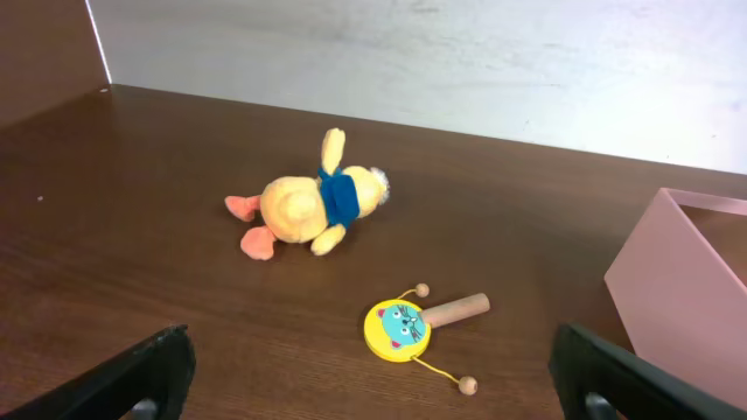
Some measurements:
Relative to the gripper, the wooden handle is on the right.
The displacement taking the yellow cat-face rattle drum at pixel (398, 324) to the wooden handle at pixel (449, 313), expressed in the camera's left/right, up/down and forward/back, is 0.041 m right, 0.005 m up and 0.013 m forward.
